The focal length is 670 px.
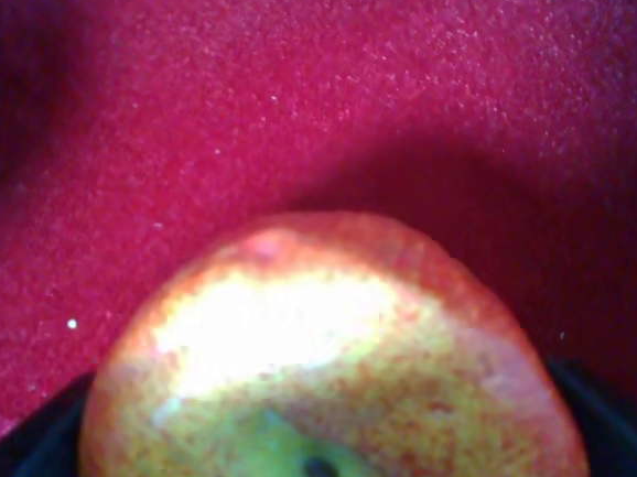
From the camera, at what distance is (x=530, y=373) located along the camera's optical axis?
0.084 meters

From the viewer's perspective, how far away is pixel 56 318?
15.1cm

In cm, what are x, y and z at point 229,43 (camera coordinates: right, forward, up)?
(-1.9, 14.1, 4.1)

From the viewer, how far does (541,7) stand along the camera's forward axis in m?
0.138

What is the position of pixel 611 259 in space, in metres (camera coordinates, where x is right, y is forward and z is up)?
(0.062, 0.145, -0.004)

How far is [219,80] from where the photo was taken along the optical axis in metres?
0.142

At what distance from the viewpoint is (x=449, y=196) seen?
0.144 metres

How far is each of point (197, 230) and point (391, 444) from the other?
80 millimetres

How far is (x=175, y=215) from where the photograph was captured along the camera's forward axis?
5.77 inches

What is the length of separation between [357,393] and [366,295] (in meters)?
0.012

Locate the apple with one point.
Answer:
(332, 382)

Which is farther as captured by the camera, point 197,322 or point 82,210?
point 82,210

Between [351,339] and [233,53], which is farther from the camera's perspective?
[233,53]

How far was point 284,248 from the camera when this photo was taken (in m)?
0.084

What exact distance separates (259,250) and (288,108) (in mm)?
65

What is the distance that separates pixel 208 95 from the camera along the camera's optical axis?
5.60 inches

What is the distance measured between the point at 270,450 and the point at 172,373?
0.015 m

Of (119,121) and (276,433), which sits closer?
(276,433)
